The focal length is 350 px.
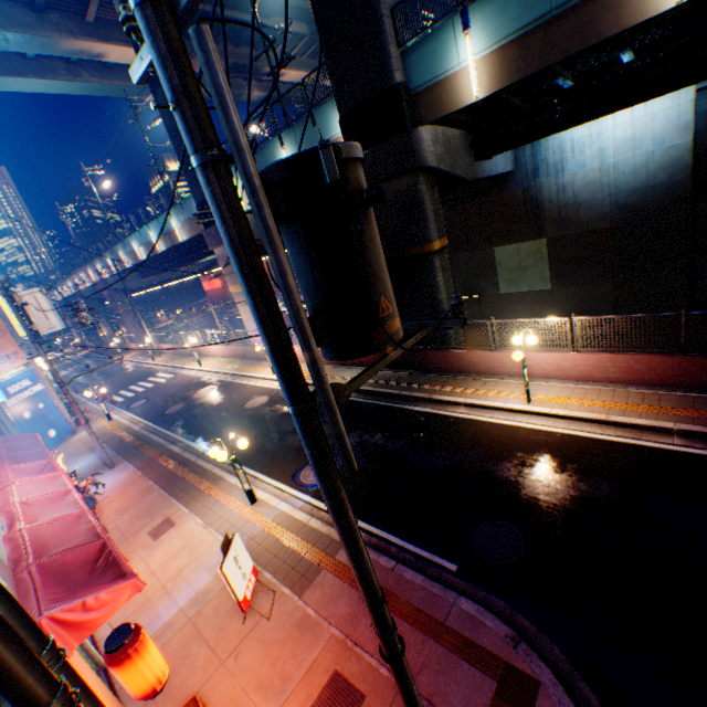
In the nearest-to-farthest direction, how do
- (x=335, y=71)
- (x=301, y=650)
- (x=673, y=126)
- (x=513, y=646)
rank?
(x=513, y=646)
(x=301, y=650)
(x=335, y=71)
(x=673, y=126)

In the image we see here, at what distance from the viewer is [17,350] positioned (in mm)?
18969

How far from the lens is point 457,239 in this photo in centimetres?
2352

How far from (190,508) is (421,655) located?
27.0 feet

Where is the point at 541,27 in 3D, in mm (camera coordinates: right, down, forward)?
(5457, -9458, 10242)

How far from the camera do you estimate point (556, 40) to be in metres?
10.2

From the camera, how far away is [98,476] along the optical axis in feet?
49.1

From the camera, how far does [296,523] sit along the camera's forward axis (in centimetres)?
926

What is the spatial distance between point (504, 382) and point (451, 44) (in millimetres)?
11599

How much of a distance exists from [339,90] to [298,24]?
28274mm

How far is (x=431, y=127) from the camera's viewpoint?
13.3 meters

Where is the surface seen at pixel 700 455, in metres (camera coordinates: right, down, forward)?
(7.84, 2.31, 7.98)

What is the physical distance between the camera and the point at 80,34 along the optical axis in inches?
945

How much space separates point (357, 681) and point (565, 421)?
27.2ft

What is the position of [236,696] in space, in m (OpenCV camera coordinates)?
(-1.96, 5.78, 5.95)

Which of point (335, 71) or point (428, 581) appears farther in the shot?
point (335, 71)

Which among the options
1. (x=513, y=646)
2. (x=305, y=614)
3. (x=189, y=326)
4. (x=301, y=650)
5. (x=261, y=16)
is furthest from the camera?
(x=189, y=326)

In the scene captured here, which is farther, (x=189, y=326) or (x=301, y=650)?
(x=189, y=326)

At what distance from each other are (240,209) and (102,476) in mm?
17085

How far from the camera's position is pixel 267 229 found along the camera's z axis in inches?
92.9

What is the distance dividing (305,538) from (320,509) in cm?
112

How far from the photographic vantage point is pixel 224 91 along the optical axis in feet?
6.91

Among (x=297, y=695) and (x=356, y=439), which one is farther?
(x=356, y=439)
